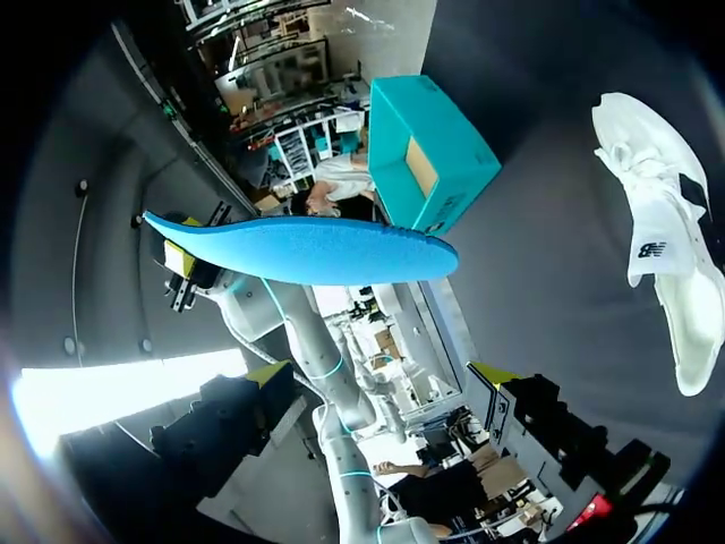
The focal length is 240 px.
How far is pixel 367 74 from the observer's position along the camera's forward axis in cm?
230.4

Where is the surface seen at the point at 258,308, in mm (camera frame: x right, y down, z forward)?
(-211, 52, 374)

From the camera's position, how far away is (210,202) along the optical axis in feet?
10.298

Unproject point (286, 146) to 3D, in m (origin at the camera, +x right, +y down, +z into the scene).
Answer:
(-1.346, -1.886, 2.835)

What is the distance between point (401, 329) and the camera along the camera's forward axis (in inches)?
95.85

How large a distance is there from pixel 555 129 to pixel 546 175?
7.7 centimetres

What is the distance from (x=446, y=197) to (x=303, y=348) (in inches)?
16.08

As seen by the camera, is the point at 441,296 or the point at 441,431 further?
the point at 441,431

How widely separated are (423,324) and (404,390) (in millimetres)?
3521

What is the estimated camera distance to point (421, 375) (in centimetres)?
406.6

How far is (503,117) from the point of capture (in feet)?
0.949

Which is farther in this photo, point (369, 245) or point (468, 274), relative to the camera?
point (468, 274)

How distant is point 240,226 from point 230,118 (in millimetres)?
4774

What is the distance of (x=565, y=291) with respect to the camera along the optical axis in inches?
12.39

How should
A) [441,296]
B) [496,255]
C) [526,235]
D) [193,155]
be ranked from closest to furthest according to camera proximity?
1. [526,235]
2. [496,255]
3. [441,296]
4. [193,155]

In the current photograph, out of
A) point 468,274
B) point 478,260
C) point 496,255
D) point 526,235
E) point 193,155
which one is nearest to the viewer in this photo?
point 526,235

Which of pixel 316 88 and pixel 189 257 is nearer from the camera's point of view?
pixel 189 257

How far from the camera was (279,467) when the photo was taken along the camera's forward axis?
8.933 feet

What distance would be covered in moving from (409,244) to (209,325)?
3903mm

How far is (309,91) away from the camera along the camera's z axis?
2.466 metres

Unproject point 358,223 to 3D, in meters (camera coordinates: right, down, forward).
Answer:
(-0.010, -0.026, 0.109)

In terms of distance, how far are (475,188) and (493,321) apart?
37.1 cm

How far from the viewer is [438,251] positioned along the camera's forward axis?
132mm
